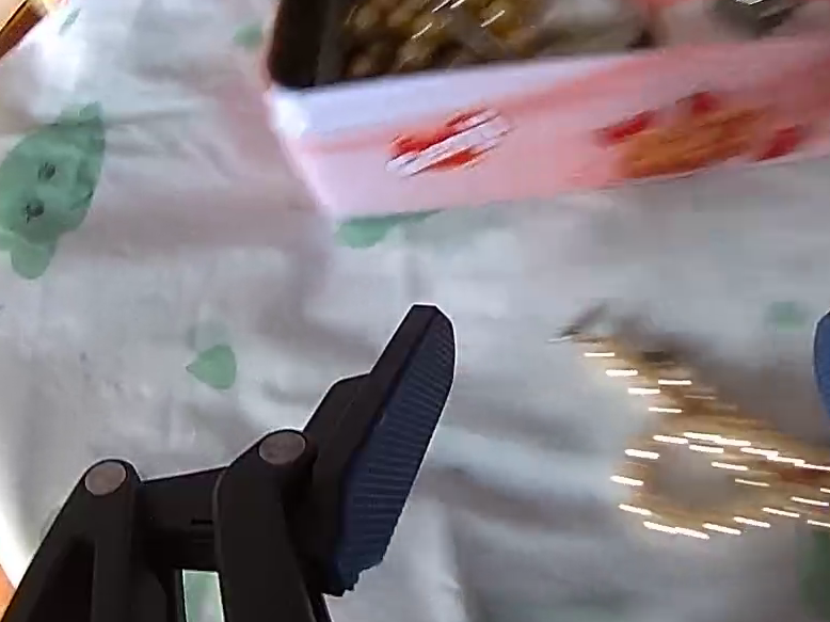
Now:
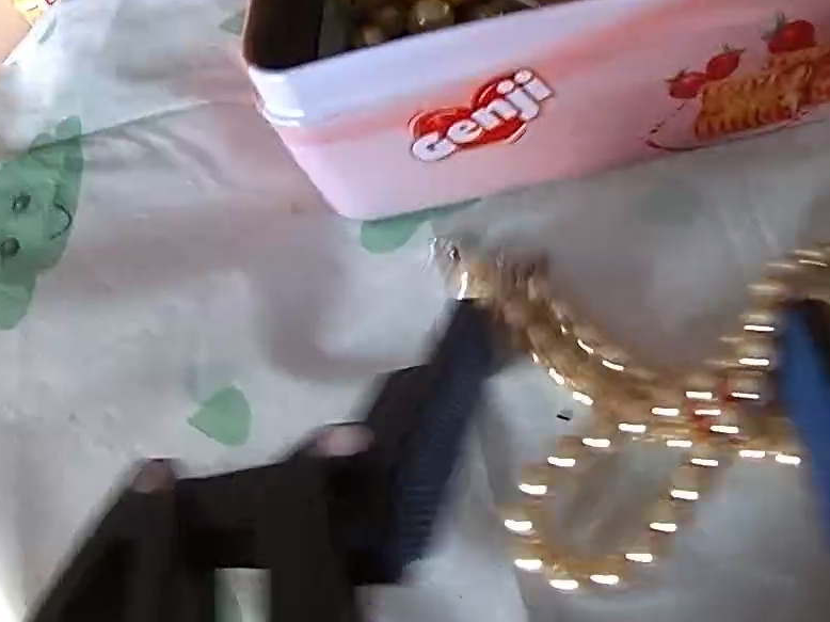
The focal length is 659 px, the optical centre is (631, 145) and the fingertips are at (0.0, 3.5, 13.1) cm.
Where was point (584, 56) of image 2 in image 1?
[535, 103]
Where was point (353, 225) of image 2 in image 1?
[337, 222]
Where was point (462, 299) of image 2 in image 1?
[417, 304]
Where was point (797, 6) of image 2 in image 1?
[715, 78]
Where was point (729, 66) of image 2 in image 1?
[653, 123]
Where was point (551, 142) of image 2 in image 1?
[502, 170]
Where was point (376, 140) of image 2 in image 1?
[361, 155]
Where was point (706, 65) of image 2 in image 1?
[634, 121]
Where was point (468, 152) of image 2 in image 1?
[435, 171]
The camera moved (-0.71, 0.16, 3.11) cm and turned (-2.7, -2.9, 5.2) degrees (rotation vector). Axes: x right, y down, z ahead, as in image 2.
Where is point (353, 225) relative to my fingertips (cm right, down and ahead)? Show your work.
In image 1: (337, 222)
Lens distortion: too large to triangulate
Depth ≈ 13.5 cm
Right of the camera ≈ -6.1 cm
Down from the camera ≈ 1.8 cm
From the fingertips = (right, down, depth) - fingertips = (-6.1, 1.8, 13.5) - (0.0, 3.5, 13.1) = (-6.1, -1.7, 0.4) cm
Would closing now pinch that exact spot? no
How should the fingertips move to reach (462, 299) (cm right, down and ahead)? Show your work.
In image 1: (417, 304)
Lens distortion: too large to triangulate
Depth ≈ 11.5 cm
Right of the camera ≈ -3.1 cm
Down from the camera ≈ 2.8 cm
From the fingertips = (right, down, depth) - fingertips = (-3.1, 2.8, 11.5) - (0.0, 3.5, 13.1) = (-3.1, -0.7, -1.6) cm
Would closing now pinch that exact spot? maybe
